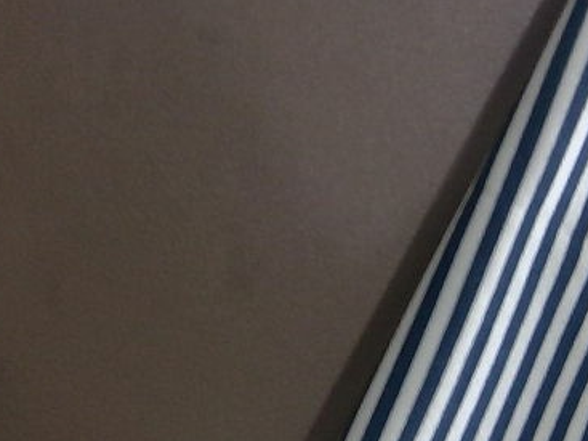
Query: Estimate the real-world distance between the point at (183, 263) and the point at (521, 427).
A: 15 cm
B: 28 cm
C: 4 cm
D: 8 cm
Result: D
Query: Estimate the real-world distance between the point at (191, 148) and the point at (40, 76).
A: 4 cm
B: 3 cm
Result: B
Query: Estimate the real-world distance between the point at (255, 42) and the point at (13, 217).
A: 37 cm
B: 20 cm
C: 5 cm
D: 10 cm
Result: C
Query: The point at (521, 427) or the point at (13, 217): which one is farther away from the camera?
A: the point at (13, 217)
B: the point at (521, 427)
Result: B
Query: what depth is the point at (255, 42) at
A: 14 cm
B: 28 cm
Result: A
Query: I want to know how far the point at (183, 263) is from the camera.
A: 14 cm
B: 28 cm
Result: A
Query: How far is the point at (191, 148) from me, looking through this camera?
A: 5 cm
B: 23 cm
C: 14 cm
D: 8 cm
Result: C
